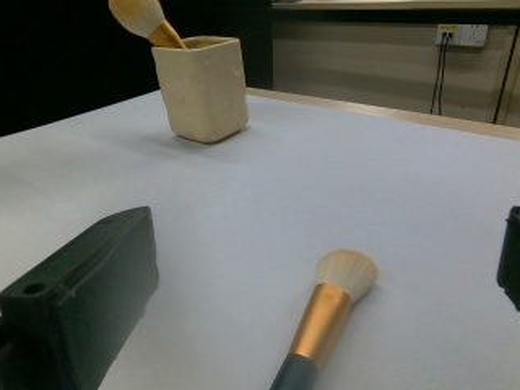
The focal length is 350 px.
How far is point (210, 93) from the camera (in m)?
0.39
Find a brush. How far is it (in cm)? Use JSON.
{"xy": [346, 272], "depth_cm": 20.5}
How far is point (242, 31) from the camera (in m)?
1.29
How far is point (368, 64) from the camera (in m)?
1.54
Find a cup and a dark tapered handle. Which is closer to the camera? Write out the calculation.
Cup: pixel (200, 77), depth ≈ 38.0 cm
Dark tapered handle: pixel (296, 374), depth ≈ 16.0 cm
Comparison: 16.0 < 38.0
Closer to the camera: dark tapered handle
